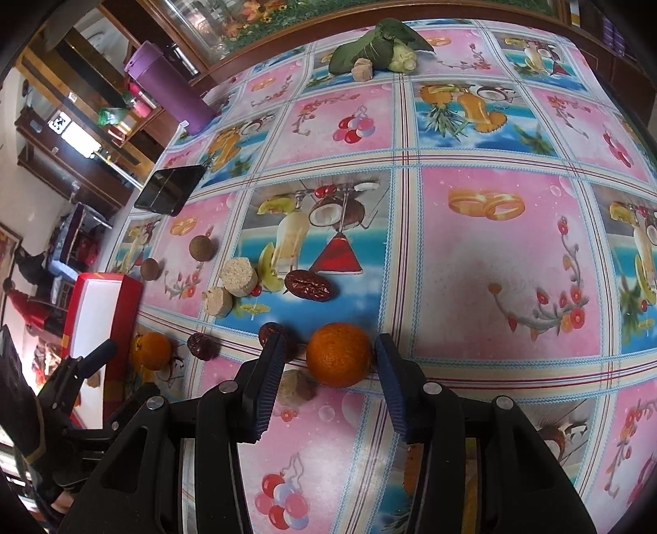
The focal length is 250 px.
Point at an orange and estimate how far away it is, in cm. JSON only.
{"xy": [338, 351], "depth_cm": 11.4}
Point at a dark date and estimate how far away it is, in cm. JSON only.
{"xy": [304, 284], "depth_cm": 14.7}
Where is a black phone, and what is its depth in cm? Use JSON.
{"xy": [165, 193], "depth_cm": 29.0}
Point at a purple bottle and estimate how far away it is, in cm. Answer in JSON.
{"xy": [179, 102], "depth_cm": 31.1}
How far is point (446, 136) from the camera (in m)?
0.165
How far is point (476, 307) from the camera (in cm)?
11.8
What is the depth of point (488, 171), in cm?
14.0
